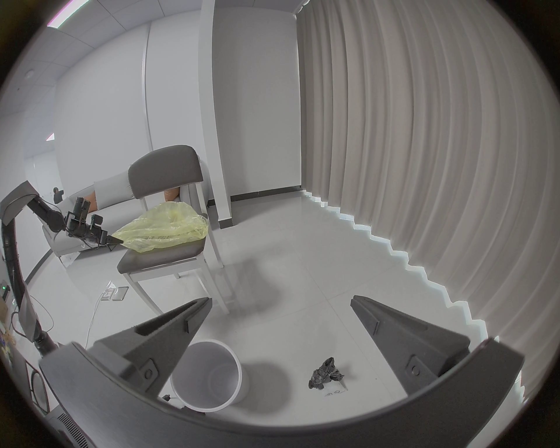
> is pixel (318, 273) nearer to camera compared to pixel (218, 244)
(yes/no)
yes
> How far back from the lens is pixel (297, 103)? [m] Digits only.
1.789
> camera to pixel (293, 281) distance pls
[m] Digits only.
0.867
